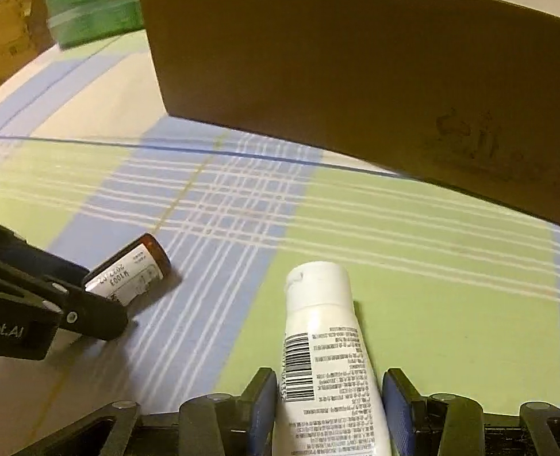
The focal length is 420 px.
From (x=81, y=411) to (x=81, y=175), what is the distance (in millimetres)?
191

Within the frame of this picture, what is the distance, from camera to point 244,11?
238 millimetres

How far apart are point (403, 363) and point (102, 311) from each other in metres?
0.13

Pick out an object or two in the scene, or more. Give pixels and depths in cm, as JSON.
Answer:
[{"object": "box", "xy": [418, 79], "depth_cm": 21.2}, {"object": "white tube", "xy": [325, 367], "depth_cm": 13.3}, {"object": "tablecloth", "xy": [447, 292], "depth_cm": 19.3}]

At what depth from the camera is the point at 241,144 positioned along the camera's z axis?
0.987 ft

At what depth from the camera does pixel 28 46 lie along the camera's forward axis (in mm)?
986

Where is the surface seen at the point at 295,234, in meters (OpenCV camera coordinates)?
(0.009, 0.003, 0.233)

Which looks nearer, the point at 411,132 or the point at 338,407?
the point at 338,407

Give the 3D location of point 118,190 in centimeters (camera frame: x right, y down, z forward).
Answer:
(-11.2, -2.8, 28.3)

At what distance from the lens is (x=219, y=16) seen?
24.9cm

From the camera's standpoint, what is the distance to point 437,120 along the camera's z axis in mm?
222

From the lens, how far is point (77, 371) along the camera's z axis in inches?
7.23

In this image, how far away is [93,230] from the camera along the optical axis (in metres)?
0.26

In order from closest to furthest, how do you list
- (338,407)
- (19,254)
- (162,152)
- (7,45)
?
(338,407), (19,254), (162,152), (7,45)

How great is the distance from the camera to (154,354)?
7.35 inches

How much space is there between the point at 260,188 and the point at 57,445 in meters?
0.21

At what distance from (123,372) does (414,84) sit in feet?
0.67

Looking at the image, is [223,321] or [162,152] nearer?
[223,321]
